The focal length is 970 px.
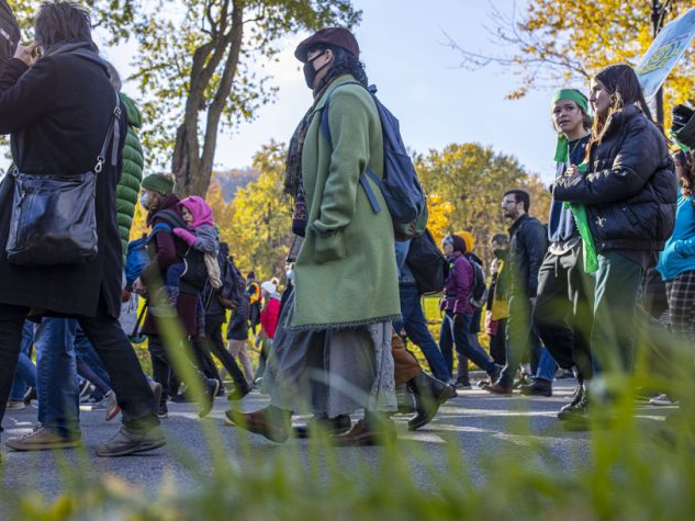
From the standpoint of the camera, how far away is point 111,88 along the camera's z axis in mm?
4576

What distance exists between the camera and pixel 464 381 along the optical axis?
11316 millimetres

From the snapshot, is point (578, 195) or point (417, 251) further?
point (417, 251)

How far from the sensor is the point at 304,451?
434cm

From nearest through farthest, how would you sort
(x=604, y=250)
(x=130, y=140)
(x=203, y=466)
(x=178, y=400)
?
(x=203, y=466)
(x=604, y=250)
(x=130, y=140)
(x=178, y=400)

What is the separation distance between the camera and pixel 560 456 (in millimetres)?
4047

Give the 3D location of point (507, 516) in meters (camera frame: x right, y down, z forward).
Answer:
(0.13, 0.21, 0.79)

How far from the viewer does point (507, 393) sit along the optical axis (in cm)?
943

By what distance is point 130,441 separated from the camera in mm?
4468

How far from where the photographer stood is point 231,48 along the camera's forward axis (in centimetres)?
2125

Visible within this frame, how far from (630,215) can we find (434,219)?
51.4m

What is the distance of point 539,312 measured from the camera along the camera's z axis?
628cm

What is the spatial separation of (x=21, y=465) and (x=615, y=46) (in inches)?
708

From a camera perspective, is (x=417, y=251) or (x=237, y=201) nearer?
(x=417, y=251)

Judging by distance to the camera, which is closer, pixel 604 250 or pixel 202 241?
pixel 604 250

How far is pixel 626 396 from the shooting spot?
87cm

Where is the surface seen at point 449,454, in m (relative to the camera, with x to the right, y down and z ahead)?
(0.11, 0.21, 1.05)

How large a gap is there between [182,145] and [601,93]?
1532cm

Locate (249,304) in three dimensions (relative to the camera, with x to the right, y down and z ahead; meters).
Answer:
(-1.61, 0.72, 15.94)

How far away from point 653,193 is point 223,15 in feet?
56.0

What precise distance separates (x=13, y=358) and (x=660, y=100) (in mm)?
14607

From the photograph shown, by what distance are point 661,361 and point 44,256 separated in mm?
3240

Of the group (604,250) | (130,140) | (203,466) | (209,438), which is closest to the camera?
(209,438)
